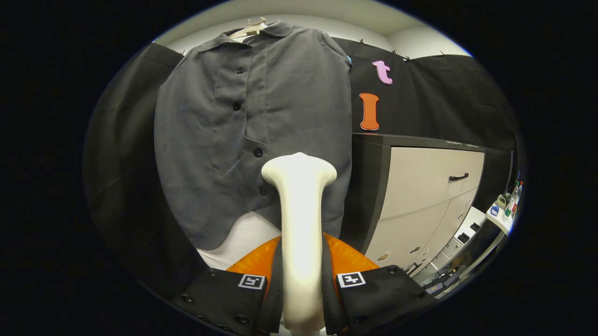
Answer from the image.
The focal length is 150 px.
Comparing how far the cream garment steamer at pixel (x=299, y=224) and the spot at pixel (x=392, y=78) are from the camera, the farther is the spot at pixel (x=392, y=78).
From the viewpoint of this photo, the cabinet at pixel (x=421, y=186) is 25.2 centimetres away.
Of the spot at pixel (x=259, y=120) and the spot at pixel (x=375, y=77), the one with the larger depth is the spot at pixel (x=375, y=77).
